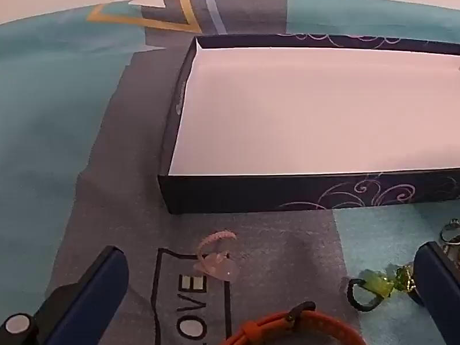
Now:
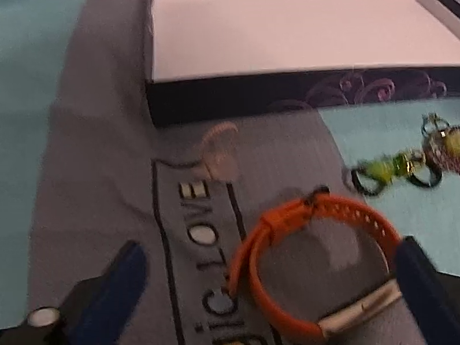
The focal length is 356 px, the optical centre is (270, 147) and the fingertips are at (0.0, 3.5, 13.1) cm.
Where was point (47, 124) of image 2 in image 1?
[73, 193]
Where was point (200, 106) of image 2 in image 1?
[212, 200]
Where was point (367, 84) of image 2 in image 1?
[385, 188]
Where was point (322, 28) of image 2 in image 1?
[357, 112]
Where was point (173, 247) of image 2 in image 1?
[163, 335]
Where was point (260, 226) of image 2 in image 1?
[239, 335]
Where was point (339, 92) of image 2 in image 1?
[354, 196]
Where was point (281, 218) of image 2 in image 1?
[259, 330]
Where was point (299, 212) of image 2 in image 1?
[280, 325]
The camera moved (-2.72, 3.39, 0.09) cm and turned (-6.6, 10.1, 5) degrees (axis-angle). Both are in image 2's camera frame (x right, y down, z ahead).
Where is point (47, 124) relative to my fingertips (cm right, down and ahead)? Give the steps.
Match in image 1: (73, 193)
Lens distortion: too large to triangulate
Depth ~ 18.3 cm
Right of the camera ~ -13.4 cm
Down from the camera ~ -1.4 cm
From the fingertips = (right, down, depth) - fingertips = (-13.4, -1.4, 18.3) - (0.0, 3.5, 13.1) = (-13.4, -4.9, 5.2) cm
Would closing now pinch that exact spot? no
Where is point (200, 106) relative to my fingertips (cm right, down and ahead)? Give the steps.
Match in image 1: (212, 200)
Lens distortion: small
With the camera's turn undone = (212, 200) rotated by (6.6, -10.1, -5) degrees = (149, 168)
Shift in y = 168 - 106 = 62 px
Pixels from centre = 168 - 147 = 21 px
Depth = (focal length * move down - pixels from centre * move ahead) / shift = (356 * 3.39 - 21 * 0.09) / 62 = (1206.84 - 1.89) / 62 = 1204.95 / 62 = 19.4 cm
Right of the camera = (x - centre x) * depth / focal length = (200 - 270) * 19.4 / 356 = -3.8 cm
Down from the camera = (y - centre y) * depth / focal length = (106 - 147) * 19.4 / 356 = -2.2 cm
From the fingertips = (right, down, depth) - fingertips = (-3.8, -2.2, 19.4) - (0.0, 3.5, 13.1) = (-3.8, -5.7, 6.3) cm
Would closing now pinch that exact spot? no
